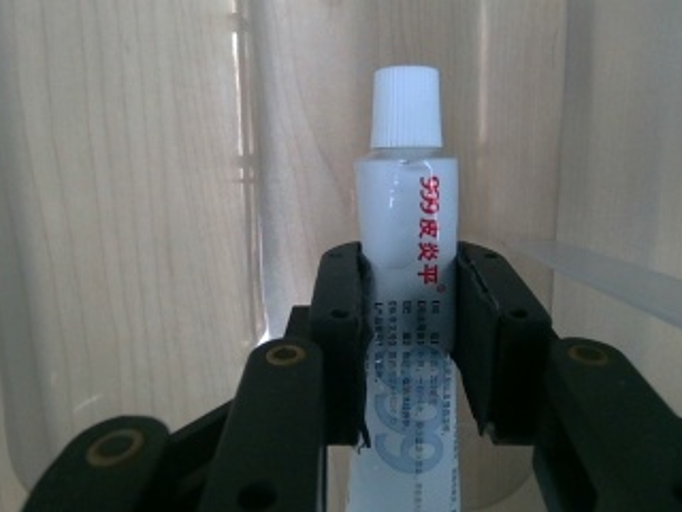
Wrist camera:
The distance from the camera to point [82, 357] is 15.0 cm.
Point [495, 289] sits 8.4 cm from the camera.
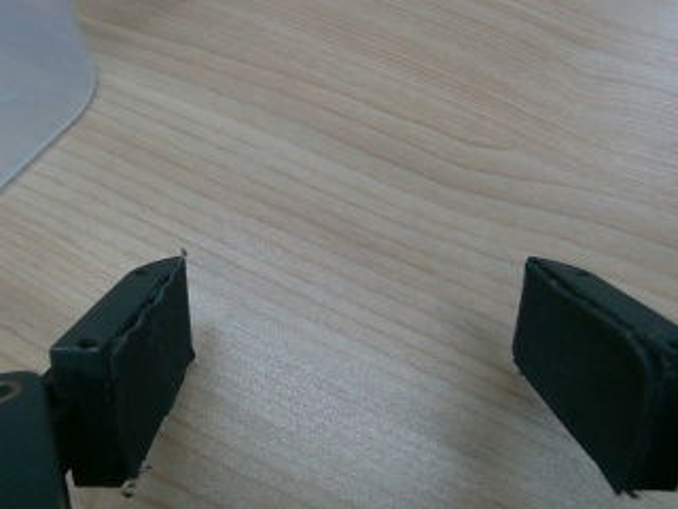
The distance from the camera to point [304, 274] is 11.7 cm.
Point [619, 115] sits 15.6 cm from the camera.
